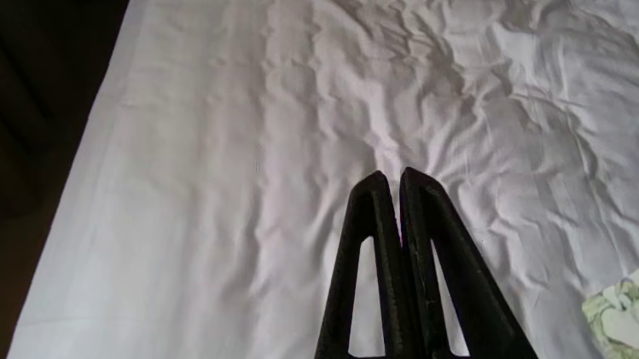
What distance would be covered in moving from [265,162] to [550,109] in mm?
349

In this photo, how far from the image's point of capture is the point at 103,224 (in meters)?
0.586

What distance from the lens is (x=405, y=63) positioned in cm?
72.4

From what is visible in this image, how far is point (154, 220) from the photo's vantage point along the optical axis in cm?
58.4

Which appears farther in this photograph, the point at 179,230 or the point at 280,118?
the point at 280,118

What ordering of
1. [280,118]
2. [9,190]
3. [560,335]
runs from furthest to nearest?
[9,190]
[280,118]
[560,335]

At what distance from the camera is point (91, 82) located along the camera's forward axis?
5.406ft

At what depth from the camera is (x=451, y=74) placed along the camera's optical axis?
70.7 centimetres

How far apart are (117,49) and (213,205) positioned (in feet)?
1.081

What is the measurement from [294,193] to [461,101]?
0.796 feet

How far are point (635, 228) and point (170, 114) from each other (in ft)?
1.777

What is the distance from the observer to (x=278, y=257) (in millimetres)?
549

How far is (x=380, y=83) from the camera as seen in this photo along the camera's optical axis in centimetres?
70.0

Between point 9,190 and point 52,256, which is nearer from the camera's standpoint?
point 52,256

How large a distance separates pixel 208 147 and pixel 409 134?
0.236m

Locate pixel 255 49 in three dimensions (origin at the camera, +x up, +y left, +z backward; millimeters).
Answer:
(173, 87, -753)

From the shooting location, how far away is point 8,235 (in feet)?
4.462

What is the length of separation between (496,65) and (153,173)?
1.476 ft

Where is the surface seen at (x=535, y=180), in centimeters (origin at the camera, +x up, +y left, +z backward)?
(-0.2, -23.6, -59.1)

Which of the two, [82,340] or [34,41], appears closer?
[82,340]

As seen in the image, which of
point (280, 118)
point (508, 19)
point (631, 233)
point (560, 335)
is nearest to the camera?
point (560, 335)

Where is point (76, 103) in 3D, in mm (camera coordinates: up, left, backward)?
(209, 682, -1575)

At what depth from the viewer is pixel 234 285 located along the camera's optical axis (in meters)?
0.530
